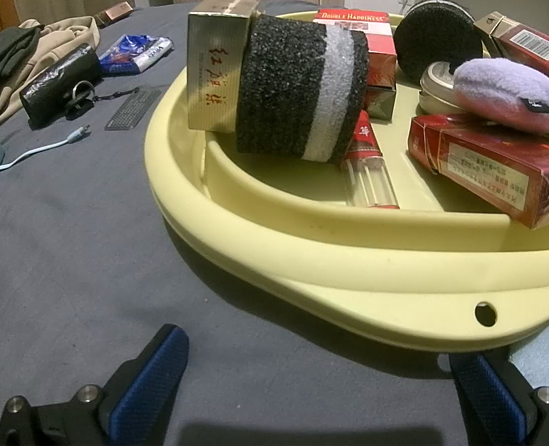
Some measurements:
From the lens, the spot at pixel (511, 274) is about 6.9 cm away.
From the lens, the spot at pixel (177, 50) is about 25.8 cm away.
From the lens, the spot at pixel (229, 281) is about 11.3 cm away.
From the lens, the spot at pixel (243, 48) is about 9.8 cm away.
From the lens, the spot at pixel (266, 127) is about 11.3 cm away.
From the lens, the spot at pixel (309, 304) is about 7.9 cm away.
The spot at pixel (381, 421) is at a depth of 7.7 cm.
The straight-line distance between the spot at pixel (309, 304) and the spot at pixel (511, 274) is 6.0 cm.
